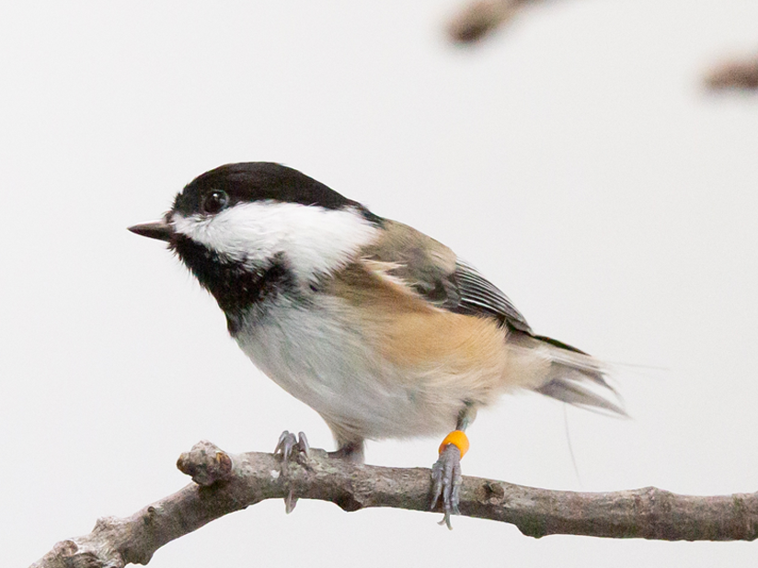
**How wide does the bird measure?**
2.5 inches.

